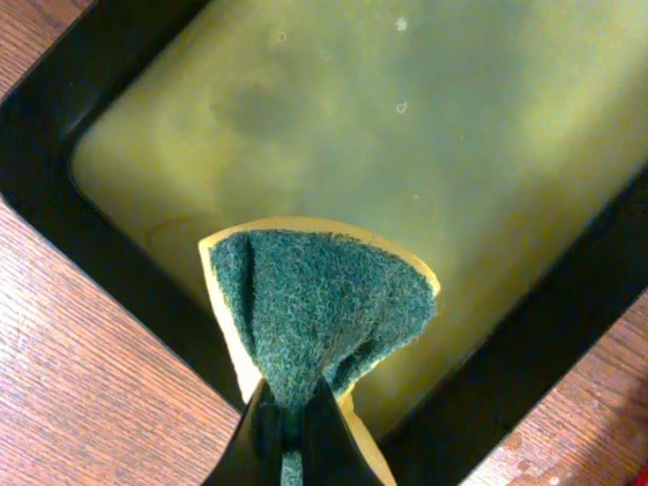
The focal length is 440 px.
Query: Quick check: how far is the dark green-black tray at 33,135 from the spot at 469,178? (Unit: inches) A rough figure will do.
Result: The distance is about 6 inches.
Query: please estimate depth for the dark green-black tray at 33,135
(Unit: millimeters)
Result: The depth is 140 millimeters.
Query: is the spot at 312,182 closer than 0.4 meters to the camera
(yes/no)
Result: Yes
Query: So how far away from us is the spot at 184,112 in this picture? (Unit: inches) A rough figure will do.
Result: About 7 inches from the camera.
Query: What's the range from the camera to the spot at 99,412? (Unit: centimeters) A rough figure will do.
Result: That's 17 centimeters.
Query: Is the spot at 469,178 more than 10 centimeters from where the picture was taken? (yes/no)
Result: Yes
